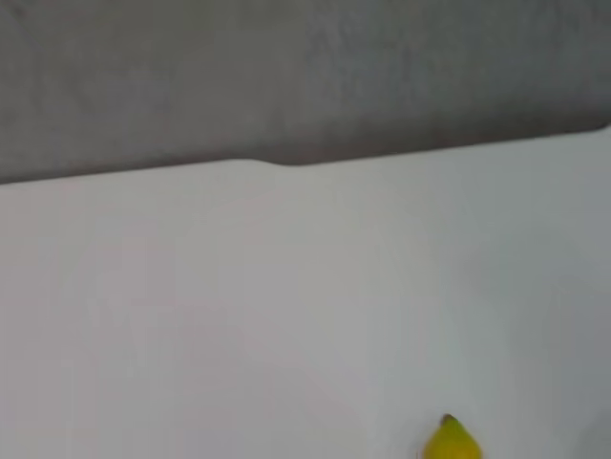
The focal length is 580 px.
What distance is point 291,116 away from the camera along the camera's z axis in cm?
54.6

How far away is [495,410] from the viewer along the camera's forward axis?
336 millimetres

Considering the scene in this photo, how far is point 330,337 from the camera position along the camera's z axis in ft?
1.258

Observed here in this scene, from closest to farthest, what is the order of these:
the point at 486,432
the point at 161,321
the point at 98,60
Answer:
the point at 486,432 → the point at 161,321 → the point at 98,60

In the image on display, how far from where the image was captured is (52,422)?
1.107 feet

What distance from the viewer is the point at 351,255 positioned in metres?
0.450

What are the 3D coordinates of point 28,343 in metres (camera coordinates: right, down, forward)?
(-0.179, 0.074, 0.388)

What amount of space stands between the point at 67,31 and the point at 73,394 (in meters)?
0.285

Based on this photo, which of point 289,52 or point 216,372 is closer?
point 216,372

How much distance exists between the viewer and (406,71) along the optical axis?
1.748 feet

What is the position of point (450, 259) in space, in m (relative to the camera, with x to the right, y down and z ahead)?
(0.115, 0.021, 0.442)

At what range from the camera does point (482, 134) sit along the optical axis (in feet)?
1.942

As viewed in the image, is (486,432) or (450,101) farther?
(450,101)

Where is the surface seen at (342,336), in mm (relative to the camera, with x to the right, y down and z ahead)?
(28, 69, 384)

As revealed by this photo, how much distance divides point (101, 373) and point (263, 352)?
0.331ft

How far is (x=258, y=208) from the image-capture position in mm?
505

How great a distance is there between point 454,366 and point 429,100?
28.7 cm

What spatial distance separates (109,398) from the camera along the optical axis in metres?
0.350

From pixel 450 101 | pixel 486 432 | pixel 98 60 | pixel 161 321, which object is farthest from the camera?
pixel 450 101

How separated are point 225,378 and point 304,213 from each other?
0.180 m

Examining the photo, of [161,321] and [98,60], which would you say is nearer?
[161,321]

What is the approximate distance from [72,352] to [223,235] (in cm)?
14.8

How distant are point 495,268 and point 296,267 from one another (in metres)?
0.148
